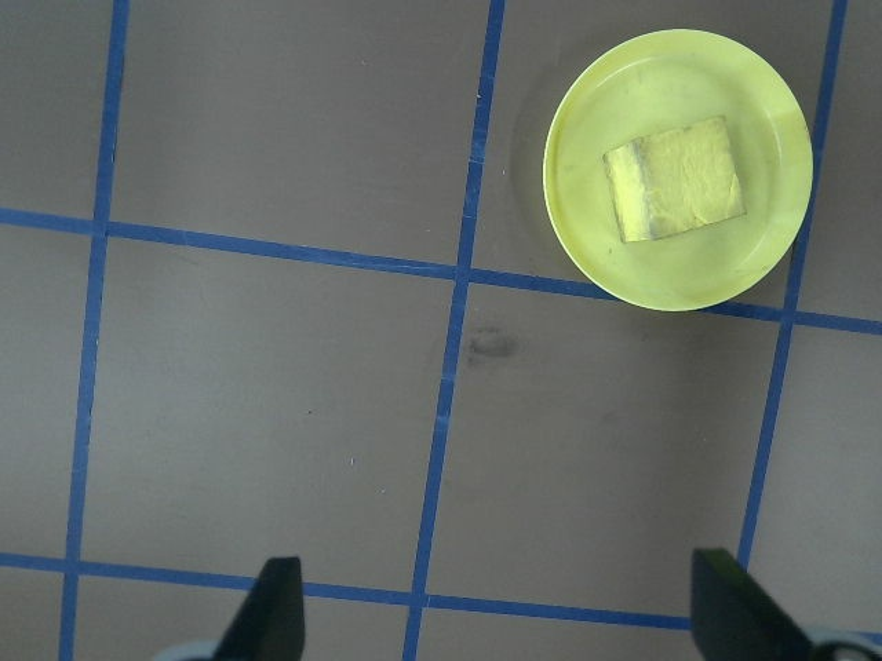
1. Suppose a life-size photo of the yellow block located at x=675, y=185 is scaled to the real-world size of the yellow plate located at x=669, y=79. Does it get reduced?
No
2. If a list named the yellow block located at x=675, y=185 as the compact one and the yellow plate located at x=669, y=79 as the bulky one, would the list contain an error?
No
